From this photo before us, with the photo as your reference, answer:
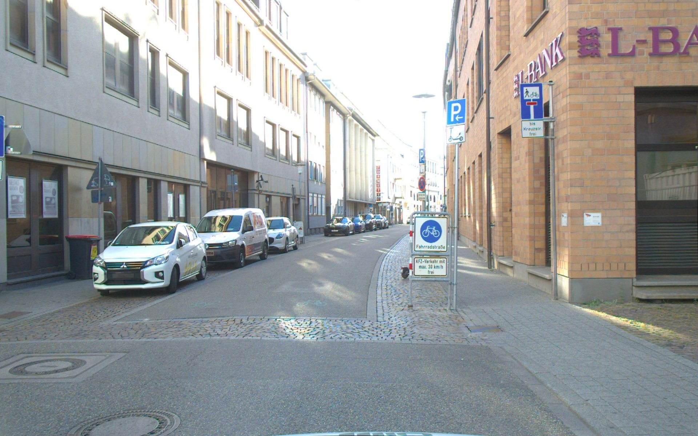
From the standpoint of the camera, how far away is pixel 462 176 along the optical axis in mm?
33608

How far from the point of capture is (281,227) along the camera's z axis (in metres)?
25.1

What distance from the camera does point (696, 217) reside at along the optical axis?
10447mm

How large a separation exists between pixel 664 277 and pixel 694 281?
458mm

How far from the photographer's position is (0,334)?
872 cm

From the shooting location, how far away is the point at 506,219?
15744mm

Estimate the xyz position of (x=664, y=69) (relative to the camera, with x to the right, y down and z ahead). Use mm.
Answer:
(5332, -2382, 10093)

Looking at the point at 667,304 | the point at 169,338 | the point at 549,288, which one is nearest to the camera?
the point at 169,338

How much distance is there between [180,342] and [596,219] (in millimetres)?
7091

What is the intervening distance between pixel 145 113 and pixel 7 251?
8128 millimetres

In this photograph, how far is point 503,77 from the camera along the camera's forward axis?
49.7 feet

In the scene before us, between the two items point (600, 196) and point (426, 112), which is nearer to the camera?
point (600, 196)

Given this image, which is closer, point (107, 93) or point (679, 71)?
point (679, 71)

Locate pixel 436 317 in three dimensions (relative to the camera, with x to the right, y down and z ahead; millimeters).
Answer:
(1312, 1587, 9458)

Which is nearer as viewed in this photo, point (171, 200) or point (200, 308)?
point (200, 308)

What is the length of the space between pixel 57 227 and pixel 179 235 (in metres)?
3.83

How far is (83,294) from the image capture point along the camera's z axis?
12586 millimetres

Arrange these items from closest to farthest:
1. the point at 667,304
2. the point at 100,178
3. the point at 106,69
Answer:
the point at 667,304 → the point at 100,178 → the point at 106,69

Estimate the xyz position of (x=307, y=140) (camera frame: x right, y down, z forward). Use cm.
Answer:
(-363, -547, 4538)

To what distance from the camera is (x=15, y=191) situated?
12863 mm

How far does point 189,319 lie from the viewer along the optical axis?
9.19 meters

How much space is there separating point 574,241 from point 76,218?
475 inches

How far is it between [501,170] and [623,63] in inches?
231
